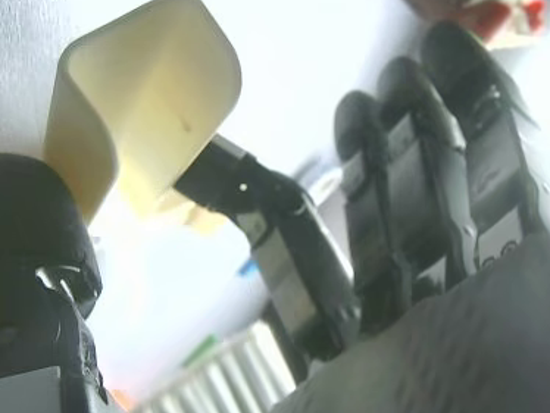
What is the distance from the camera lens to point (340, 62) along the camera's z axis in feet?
0.97

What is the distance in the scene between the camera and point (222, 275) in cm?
43.2

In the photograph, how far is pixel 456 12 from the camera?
0.22m

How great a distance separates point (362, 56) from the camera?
309mm

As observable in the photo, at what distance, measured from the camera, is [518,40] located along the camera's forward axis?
233mm

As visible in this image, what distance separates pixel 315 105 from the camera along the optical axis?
315 millimetres

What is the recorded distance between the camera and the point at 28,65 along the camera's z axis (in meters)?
0.15

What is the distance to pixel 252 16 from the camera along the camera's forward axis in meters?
0.21
